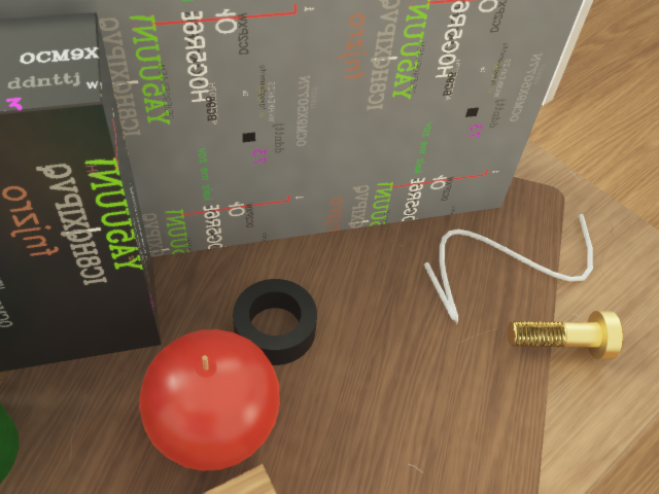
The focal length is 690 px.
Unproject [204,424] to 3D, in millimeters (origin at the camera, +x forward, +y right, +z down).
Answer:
(335, -61, 86)

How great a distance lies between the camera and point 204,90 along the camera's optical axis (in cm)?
36.8

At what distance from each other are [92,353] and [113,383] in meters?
0.023

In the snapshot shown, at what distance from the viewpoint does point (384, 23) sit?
0.362 metres

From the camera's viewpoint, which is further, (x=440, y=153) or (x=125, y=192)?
(x=440, y=153)

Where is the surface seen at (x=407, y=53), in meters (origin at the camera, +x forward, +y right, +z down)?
(0.381, 0.043, -0.107)

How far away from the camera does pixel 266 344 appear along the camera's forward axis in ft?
1.345

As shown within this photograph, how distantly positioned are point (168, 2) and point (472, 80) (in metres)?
0.182

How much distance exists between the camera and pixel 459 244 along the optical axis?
492mm

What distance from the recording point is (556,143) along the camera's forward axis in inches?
76.21

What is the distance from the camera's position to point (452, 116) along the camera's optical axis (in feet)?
1.406

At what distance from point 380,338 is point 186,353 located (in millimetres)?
138

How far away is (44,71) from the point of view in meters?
0.285

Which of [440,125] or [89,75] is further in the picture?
[440,125]

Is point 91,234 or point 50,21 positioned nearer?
point 50,21

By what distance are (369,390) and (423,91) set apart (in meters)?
0.181

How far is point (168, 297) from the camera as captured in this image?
448 millimetres

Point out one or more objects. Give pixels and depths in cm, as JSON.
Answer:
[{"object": "bolt", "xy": [573, 334], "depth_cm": 42.5}]
